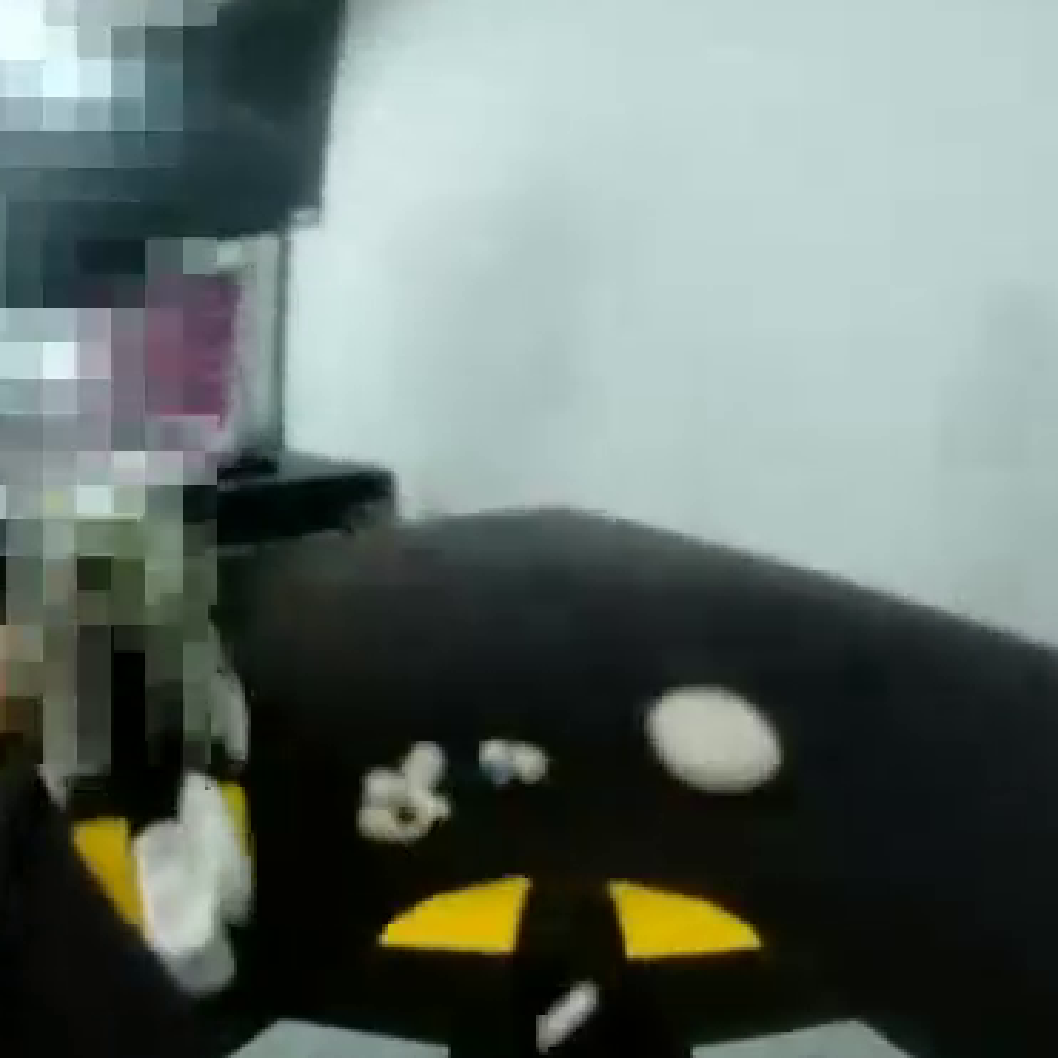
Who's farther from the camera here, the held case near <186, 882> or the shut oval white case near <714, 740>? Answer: shut oval white case
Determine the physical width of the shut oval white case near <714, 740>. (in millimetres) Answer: 56
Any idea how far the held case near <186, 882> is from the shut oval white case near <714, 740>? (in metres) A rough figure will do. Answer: 0.20
